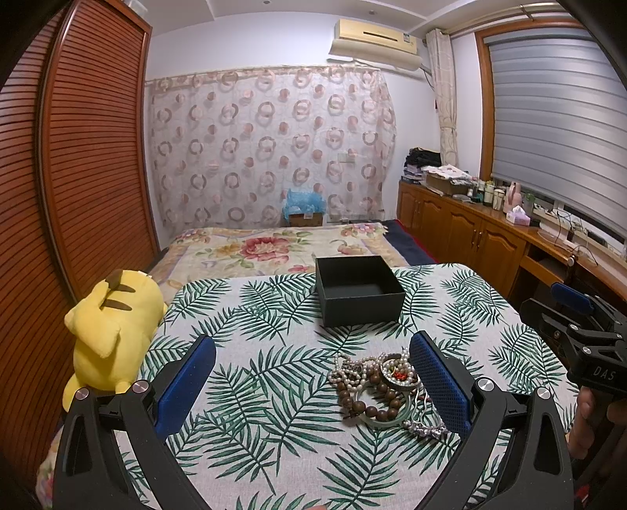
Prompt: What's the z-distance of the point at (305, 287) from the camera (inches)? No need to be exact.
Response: It's roughly 18 inches from the lens.

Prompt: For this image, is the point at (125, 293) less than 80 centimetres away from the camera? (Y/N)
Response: Y

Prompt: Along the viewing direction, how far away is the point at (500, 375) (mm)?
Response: Its depth is about 249 millimetres.

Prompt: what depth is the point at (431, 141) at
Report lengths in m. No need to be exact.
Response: 2.06 metres or so.

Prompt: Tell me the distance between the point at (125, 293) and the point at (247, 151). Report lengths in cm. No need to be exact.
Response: Looks like 175 centimetres.

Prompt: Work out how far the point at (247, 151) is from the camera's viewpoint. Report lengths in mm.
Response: Somewhere near 1898 millimetres.

